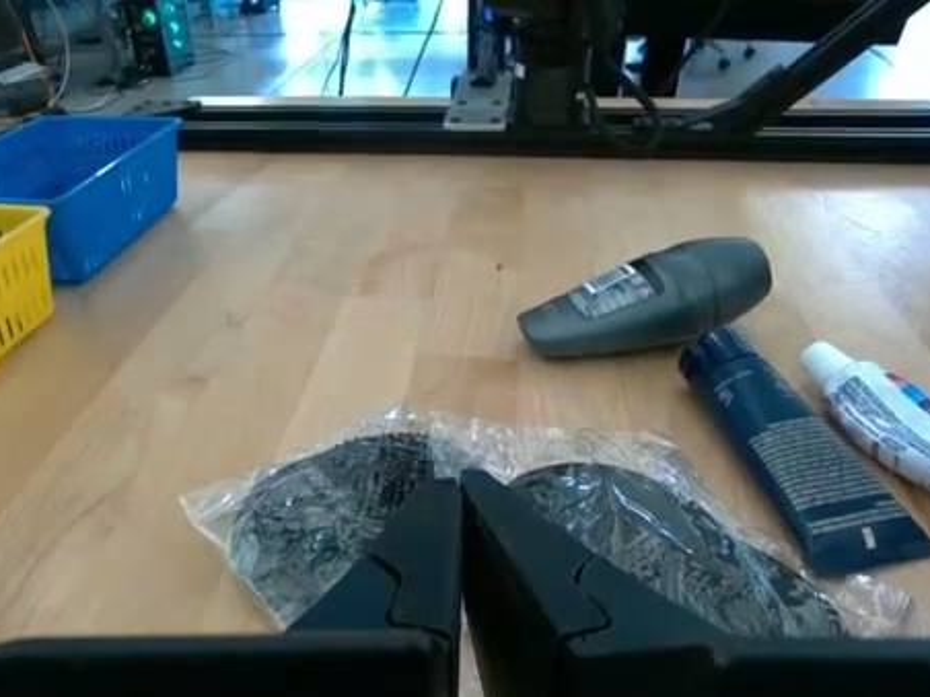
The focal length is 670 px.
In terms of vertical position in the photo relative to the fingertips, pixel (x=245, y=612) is further down.
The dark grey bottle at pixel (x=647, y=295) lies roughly 223mm from the fingertips.
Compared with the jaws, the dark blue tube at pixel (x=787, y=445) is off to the right.
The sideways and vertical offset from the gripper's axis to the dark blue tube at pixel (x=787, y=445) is 131mm to the right and 47mm down.
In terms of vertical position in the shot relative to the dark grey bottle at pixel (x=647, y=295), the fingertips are further down.
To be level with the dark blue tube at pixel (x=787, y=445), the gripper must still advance 119mm.
